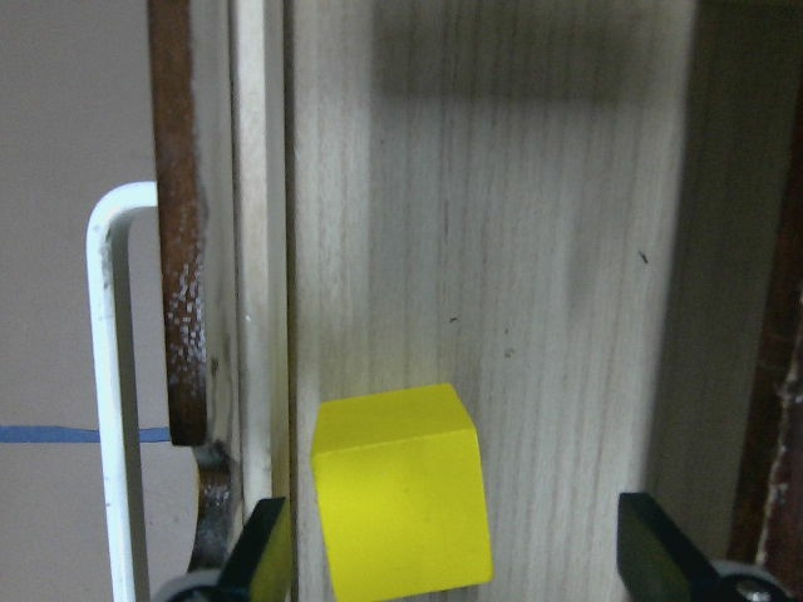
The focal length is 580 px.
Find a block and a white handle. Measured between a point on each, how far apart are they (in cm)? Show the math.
Block: at (397, 469), depth ≈ 16.3 cm
White handle: at (127, 201), depth ≈ 16.2 cm
Gap in the image plane ≈ 10.6 cm
Depth gap = 16.3 - 16.2 = 0.1 cm
Distance = √(gap in the image plane² + depth gap²) = √(10.6² + 0.1²) = 10.6 cm
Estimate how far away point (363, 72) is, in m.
0.188
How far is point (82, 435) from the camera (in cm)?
33.0
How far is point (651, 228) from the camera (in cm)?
20.7
